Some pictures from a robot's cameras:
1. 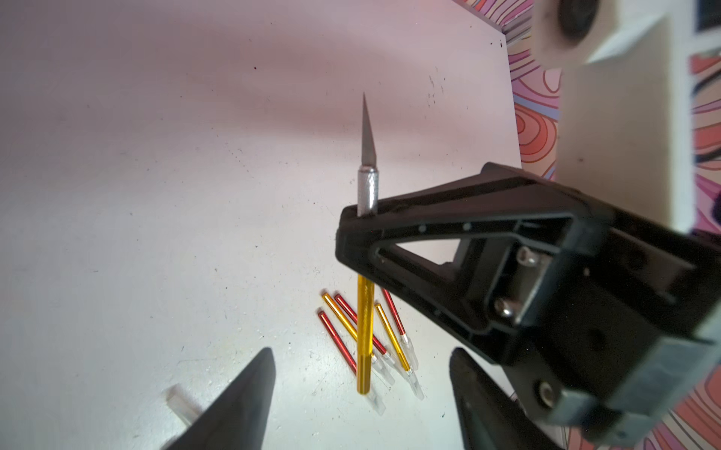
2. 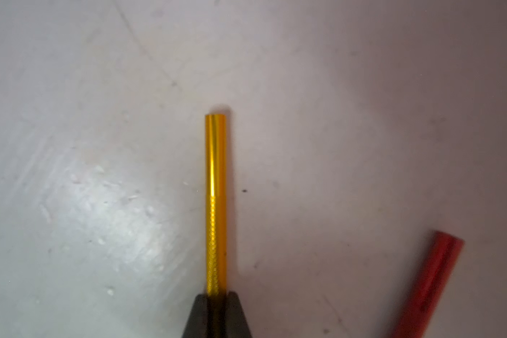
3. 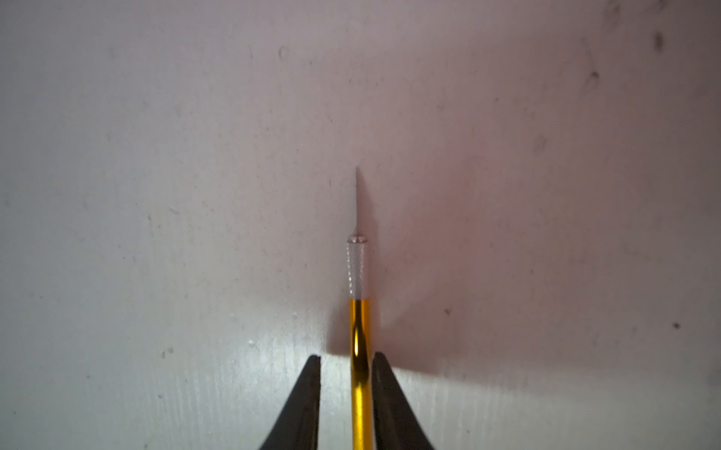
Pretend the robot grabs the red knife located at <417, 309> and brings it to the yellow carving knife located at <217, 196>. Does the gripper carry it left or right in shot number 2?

Left.

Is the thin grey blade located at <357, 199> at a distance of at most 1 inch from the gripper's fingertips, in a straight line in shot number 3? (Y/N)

N.

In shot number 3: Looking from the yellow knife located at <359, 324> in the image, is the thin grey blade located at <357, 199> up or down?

Up.

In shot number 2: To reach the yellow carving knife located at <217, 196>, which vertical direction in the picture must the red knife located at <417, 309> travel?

Up.

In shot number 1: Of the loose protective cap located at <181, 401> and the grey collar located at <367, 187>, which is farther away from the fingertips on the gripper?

The loose protective cap.

